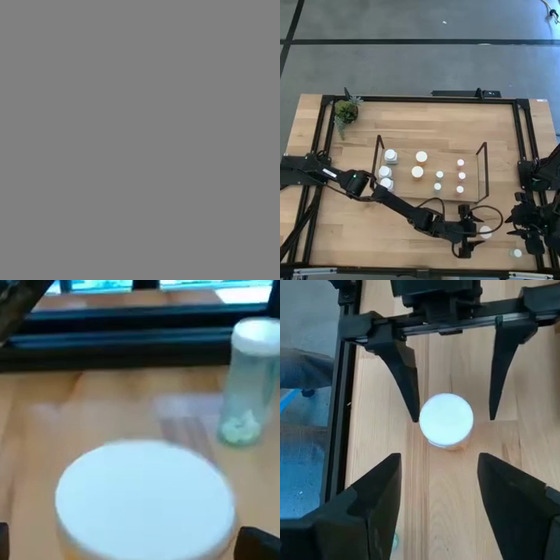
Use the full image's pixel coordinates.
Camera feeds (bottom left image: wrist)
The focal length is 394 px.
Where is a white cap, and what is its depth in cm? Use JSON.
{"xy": [145, 559], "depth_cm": 8.7}
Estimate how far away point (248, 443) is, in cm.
21.8
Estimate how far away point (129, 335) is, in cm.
29.0
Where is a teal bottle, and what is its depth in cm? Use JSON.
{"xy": [253, 379], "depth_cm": 19.2}
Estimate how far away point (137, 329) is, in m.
0.31
